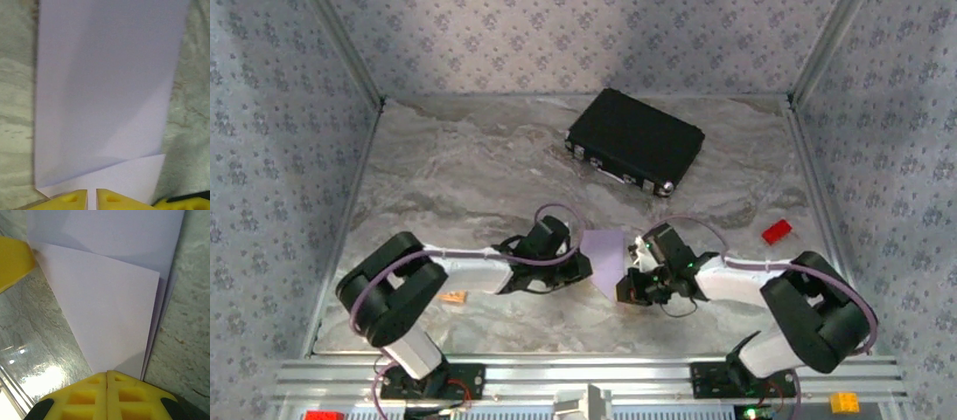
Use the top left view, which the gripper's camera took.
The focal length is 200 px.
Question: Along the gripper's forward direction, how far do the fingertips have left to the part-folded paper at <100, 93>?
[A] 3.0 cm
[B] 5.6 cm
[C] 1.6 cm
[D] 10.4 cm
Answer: A

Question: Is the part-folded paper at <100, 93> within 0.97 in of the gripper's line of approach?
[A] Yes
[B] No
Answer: B

